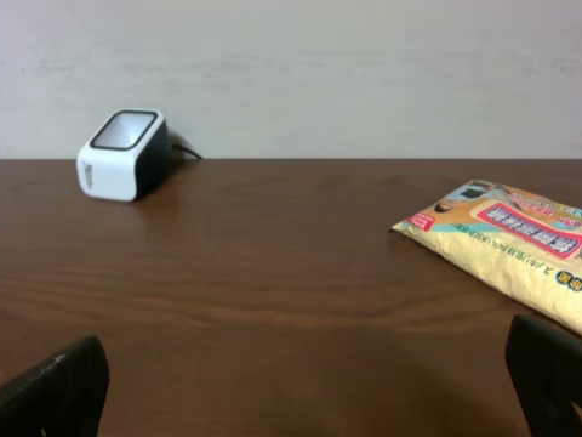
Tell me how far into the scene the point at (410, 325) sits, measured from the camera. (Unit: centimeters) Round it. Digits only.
32
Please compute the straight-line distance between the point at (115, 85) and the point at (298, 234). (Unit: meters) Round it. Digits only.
0.37
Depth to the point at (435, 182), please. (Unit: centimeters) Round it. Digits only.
53
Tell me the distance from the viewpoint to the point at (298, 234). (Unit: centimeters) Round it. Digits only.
44
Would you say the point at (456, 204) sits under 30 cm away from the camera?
No
